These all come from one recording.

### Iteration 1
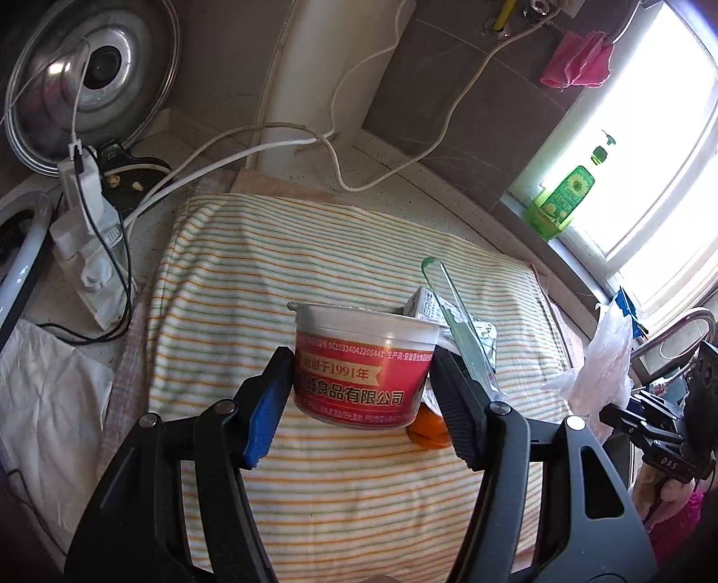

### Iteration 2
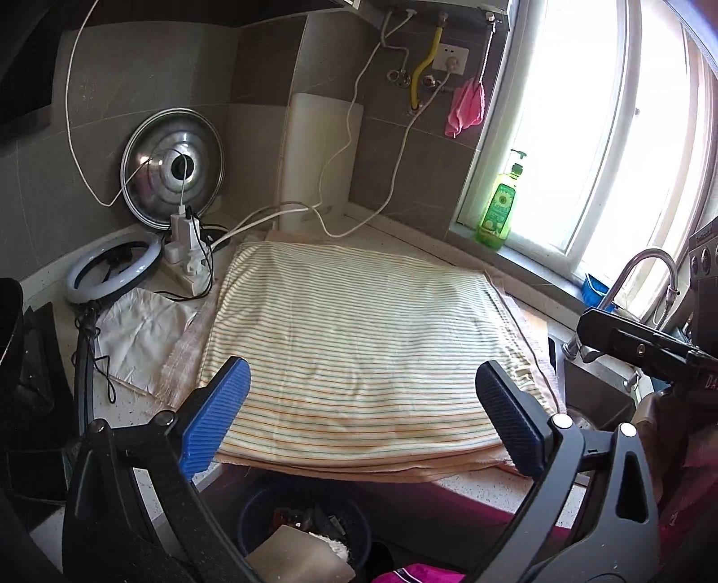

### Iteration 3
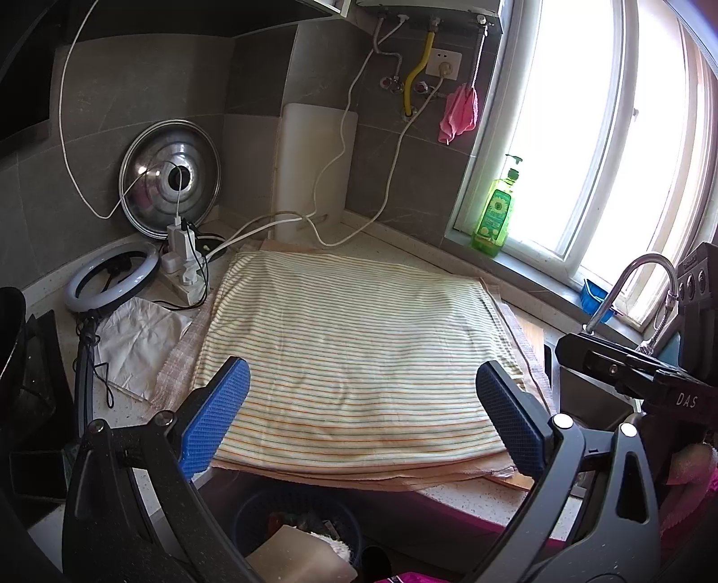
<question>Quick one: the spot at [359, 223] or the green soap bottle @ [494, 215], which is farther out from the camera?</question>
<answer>That would be the spot at [359, 223].</answer>
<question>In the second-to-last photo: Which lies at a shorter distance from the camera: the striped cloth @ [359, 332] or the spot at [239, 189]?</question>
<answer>The striped cloth @ [359, 332] is in front.</answer>
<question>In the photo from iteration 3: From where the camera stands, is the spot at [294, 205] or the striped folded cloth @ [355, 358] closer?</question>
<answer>The striped folded cloth @ [355, 358] is closer to the camera.</answer>
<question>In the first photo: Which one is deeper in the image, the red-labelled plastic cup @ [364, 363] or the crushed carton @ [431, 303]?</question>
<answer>The crushed carton is the farther one.</answer>
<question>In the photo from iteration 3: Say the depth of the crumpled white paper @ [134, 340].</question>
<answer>Somewhere near 0.340 m.</answer>
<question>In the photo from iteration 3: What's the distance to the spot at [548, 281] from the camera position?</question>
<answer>0.673 m from the camera.</answer>
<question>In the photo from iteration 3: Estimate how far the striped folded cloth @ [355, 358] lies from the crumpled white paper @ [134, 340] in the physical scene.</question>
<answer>About 0.380 m.</answer>
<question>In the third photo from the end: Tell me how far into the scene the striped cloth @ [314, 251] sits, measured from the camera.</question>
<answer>I'd say 0.300 m.</answer>
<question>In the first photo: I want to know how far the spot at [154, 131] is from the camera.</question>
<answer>It's about 0.325 m away.</answer>
